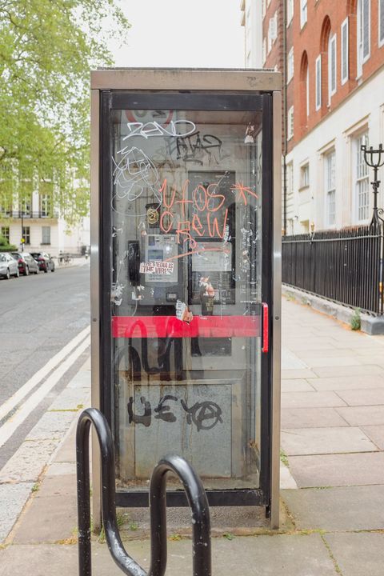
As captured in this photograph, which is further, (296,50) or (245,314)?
(296,50)

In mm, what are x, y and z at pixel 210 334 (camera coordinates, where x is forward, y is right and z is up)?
(3684, 110, -282)

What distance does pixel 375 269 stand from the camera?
11180 millimetres

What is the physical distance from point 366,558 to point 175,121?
8.90ft

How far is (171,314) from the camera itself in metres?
3.74

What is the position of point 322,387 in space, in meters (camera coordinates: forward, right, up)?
(7.11, 1.55, -1.18)

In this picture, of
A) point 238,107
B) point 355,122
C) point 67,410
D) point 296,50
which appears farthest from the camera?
point 296,50

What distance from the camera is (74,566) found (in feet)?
10.4

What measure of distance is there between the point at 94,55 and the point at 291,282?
605 inches

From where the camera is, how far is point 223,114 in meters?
3.69

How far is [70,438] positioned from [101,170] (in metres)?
2.82

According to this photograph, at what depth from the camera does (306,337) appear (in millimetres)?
11055

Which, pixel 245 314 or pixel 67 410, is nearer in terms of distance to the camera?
pixel 245 314

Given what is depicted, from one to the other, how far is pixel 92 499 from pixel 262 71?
2.77 metres

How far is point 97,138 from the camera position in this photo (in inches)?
134

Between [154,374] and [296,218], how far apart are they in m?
27.0

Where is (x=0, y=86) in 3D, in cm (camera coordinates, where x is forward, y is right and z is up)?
(2512, -801, 841)

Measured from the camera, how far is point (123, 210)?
3.72 meters

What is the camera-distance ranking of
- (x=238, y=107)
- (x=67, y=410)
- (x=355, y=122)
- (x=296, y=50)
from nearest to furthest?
1. (x=238, y=107)
2. (x=67, y=410)
3. (x=355, y=122)
4. (x=296, y=50)

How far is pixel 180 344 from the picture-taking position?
371 centimetres

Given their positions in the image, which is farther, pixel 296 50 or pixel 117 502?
pixel 296 50

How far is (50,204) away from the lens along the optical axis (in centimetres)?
3753

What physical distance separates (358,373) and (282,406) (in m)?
1.92
